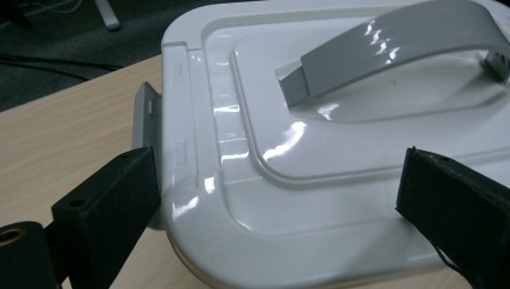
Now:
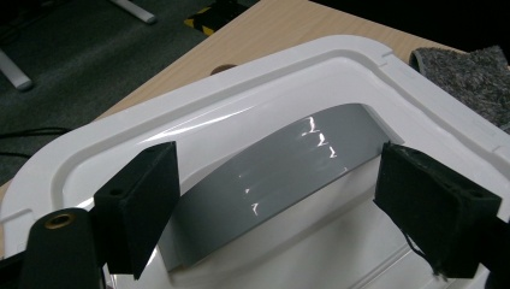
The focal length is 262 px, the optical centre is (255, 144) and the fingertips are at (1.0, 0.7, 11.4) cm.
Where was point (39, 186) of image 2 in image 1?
[192, 30]
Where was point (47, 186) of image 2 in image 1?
[198, 32]
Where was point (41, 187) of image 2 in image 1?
[193, 31]
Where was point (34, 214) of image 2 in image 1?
[187, 48]
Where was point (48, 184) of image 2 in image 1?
[199, 31]
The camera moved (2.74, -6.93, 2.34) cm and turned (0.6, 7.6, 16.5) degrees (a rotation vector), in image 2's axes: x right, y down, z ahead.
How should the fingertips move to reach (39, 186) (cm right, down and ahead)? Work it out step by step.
In image 1: (192, 30)
Lens distortion: small
Without the rotation = (192, 30) rotated by (-0.6, -7.6, -16.5) degrees = (123, 56)
Disparity in y = 56 - 186 = -130 px
Pixels from centre = 56 - 144 = -88 px
Depth = (focal length * move down - pixels from centre * move ahead) / disparity = (262 * (-6.93) - (-88) * 2.34) / (-130) = (-1815.66 - (-205.92)) / (-130) = -1609.74 / (-130) = 12.4 cm
Right of the camera ≈ -10.4 cm
Down from the camera ≈ 2.0 cm
Offset = (right, down, depth) - fingertips = (-10.4, 2.0, 12.4) - (1.0, 0.7, 11.4) = (-11.4, 1.3, 1.0) cm
Between the fingers? no
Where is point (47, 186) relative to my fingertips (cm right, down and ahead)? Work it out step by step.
In image 1: (198, 32)
Lens distortion: small
Without the rotation = (198, 32) rotated by (-0.6, -7.6, -16.5) degrees = (130, 57)
Disparity in y = 57 - 186 = -129 px
Pixels from centre = 57 - 144 = -87 px
Depth = (focal length * move down - pixels from centre * move ahead) / disparity = (262 * (-6.93) - (-87) * 2.34) / (-129) = (-1815.66 - (-203.58)) / (-129) = -1612.08 / (-129) = 12.5 cm
Right of the camera = (x - centre x) * depth / focal length = (47 - 255) * 12.5 / 262 = -9.9 cm
Down from the camera = (y - centre y) * depth / focal length = (186 - 144) * 12.5 / 262 = 2.0 cm
Offset = (right, down, depth) - fingertips = (-9.9, 2.0, 12.5) - (1.0, 0.7, 11.4) = (-10.9, 1.3, 1.1) cm
Between the fingers? no
